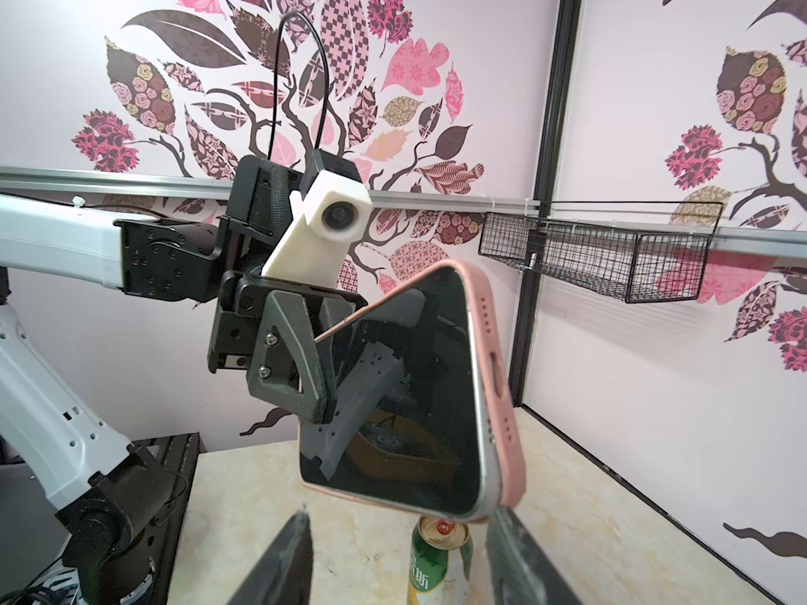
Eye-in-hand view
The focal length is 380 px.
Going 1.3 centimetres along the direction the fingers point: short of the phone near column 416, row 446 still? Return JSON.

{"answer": true}

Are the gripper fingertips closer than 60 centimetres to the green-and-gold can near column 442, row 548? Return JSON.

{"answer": true}

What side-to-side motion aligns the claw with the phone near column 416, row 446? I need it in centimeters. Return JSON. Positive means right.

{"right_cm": 0.7}

